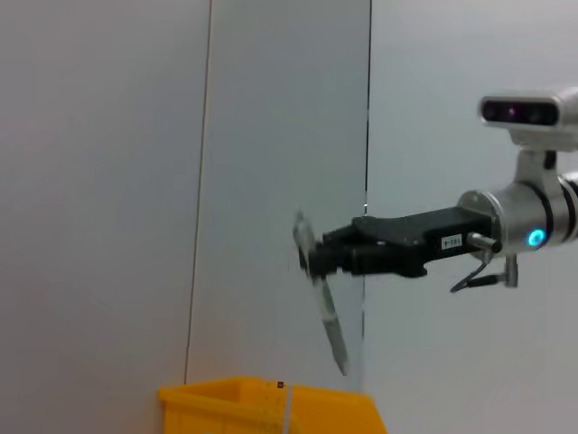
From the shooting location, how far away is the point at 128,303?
0.561 m

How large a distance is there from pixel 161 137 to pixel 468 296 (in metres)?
0.536

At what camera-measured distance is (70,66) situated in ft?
1.695

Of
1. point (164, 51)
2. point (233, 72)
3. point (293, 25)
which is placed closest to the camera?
point (164, 51)

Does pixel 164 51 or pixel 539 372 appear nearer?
pixel 164 51

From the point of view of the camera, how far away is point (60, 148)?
1.655ft

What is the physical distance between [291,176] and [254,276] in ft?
0.543

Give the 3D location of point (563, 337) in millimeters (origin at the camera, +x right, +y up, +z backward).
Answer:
(394, -167, -782)

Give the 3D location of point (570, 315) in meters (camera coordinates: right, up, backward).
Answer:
(0.404, -0.135, -0.781)

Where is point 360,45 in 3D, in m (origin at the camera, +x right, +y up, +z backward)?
(0.139, 0.310, -0.988)

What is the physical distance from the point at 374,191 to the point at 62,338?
2.023 feet

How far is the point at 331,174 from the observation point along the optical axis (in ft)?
2.933

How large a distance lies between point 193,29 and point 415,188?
0.467m

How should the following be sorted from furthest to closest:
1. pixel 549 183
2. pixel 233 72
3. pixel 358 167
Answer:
1. pixel 358 167
2. pixel 233 72
3. pixel 549 183

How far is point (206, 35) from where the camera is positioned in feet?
2.195

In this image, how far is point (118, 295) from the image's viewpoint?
1.810 ft

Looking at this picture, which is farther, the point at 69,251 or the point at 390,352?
the point at 390,352

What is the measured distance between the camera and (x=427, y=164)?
927 millimetres

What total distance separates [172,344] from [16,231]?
0.704 ft

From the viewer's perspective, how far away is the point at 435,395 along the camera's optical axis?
87.1 centimetres

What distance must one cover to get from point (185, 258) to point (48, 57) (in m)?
0.250

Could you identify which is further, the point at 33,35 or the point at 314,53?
the point at 314,53

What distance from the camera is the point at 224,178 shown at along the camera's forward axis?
26.96 inches
